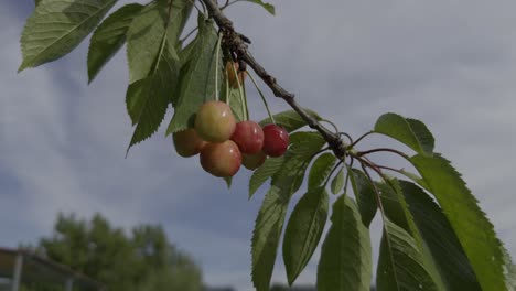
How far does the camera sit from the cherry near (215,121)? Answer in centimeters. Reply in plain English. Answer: Somewhere near 45.6 centimeters.
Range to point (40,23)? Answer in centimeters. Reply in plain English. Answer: Estimated at 47.9 centimeters.
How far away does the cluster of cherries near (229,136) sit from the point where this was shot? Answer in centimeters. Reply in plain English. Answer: Maybe 47.4 centimeters.
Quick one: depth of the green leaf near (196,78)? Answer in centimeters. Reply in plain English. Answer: It's about 46.4 centimeters away.
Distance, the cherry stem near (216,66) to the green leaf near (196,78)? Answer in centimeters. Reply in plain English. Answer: 1.2 centimeters
